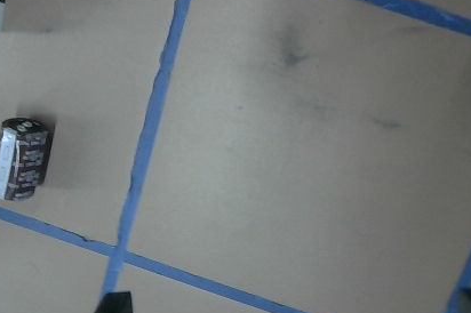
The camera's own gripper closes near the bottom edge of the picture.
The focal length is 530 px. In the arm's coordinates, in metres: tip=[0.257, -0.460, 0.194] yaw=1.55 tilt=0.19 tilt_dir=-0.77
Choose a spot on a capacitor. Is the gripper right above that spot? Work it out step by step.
Capacitor: pixel (25, 138)
Where the gripper would land: (306, 124)
Error right in the image: about -0.187 m
Error up in the image: about -0.007 m
Image right, in the arm's axes = (cos(yaw), sin(yaw)) = (cos(1.55), sin(1.55)) = (0.021, 1.000)
Image up, in the arm's axes = (-sin(yaw), cos(yaw)) = (-1.000, 0.021)
Move = error right * image right + error up * image up = -0.187 * (0.021, 1.000) + (-0.007) * (-1.000, 0.021) = (0.003, -0.187) m
Target = tip + move = (0.257, -0.460) + (0.003, -0.187) = (0.260, -0.647) m
Length of the move = sqrt(0.003^2 + (-0.187)^2) = 0.187 m
Lined up (within 0.02 m)? 0.187 >= 0.02, so no
